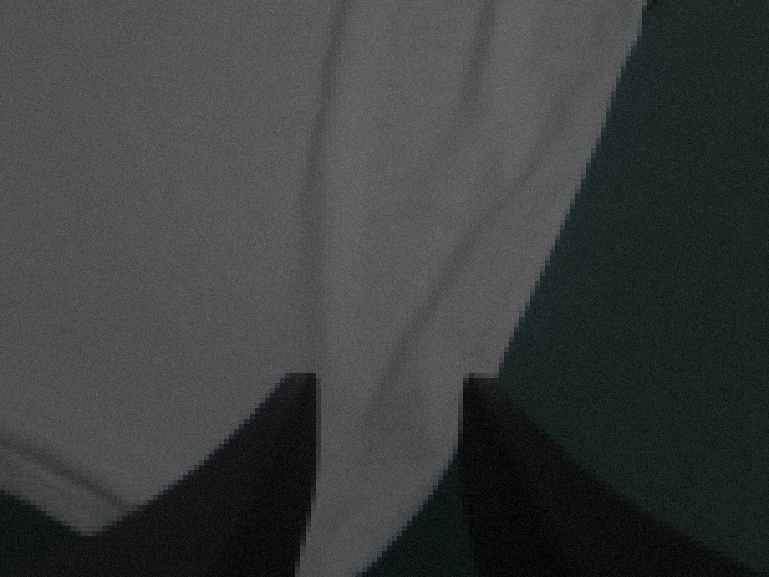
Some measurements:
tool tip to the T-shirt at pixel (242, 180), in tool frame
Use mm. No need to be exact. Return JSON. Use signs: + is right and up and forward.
{"right_mm": -78, "up_mm": 1, "forward_mm": 210}
